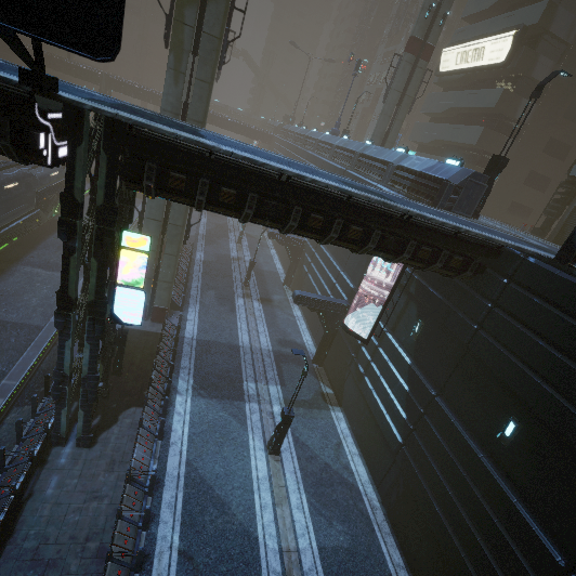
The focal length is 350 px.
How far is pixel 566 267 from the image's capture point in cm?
1019

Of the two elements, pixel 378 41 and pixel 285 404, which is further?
pixel 378 41

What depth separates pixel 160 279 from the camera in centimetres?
2075

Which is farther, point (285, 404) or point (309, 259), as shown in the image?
point (309, 259)

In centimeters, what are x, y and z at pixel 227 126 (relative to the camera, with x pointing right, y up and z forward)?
(-990, 2663, 5844)

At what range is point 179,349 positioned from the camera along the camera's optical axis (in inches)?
802

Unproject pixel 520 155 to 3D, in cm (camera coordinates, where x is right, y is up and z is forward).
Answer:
(2124, 1207, 3196)

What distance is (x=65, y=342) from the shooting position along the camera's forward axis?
11142 mm

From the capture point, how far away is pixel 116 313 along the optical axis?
1111 centimetres

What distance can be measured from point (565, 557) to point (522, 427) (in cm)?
314

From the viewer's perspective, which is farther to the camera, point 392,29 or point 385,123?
point 392,29

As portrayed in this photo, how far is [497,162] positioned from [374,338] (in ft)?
33.7

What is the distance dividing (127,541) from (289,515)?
589 cm

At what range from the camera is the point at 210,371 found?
1943 centimetres

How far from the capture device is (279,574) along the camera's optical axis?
11419mm

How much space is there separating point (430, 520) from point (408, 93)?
29.7m

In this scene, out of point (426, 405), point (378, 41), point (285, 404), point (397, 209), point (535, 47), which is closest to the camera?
point (397, 209)

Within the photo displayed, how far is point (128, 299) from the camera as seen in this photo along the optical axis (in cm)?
1097

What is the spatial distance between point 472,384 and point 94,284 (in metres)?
12.9

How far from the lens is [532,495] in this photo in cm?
943

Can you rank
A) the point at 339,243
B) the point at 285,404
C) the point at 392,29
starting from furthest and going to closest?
1. the point at 392,29
2. the point at 285,404
3. the point at 339,243

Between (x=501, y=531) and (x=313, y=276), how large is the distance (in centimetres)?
2083

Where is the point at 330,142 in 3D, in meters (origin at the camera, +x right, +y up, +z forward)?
(4.05, 13.66, 33.18)
